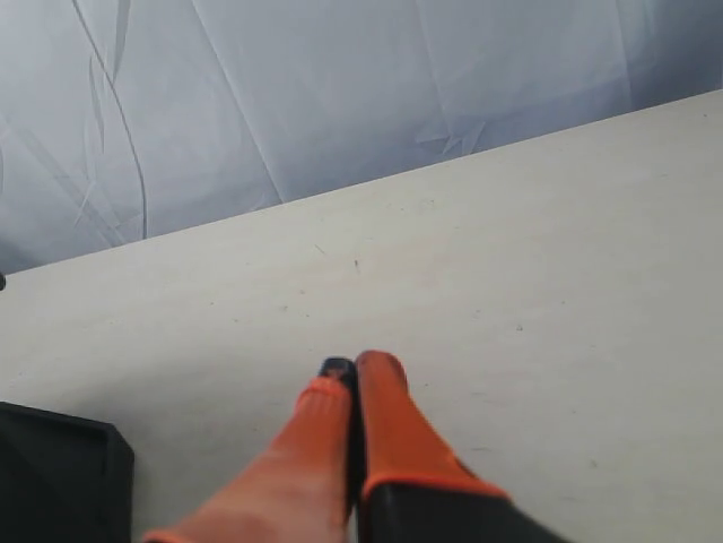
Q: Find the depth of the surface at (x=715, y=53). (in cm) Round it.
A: Approximately 65 cm.
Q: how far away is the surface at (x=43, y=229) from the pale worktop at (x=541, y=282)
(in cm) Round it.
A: Approximately 70 cm.
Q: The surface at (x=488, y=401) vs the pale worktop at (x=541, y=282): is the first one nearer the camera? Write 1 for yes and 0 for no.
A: 1
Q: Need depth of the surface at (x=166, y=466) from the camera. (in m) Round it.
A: Approximately 0.40 m.
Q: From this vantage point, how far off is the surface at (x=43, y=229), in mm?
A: Approximately 801 mm.
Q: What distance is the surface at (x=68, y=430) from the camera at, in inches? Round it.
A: Approximately 16 in.
